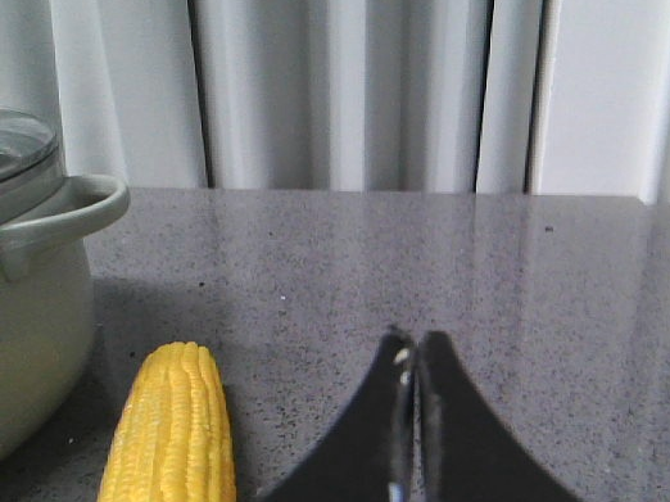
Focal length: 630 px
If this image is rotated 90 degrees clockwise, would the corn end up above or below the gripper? above
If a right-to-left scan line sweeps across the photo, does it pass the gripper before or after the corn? before
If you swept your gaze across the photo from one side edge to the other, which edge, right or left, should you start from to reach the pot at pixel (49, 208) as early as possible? left
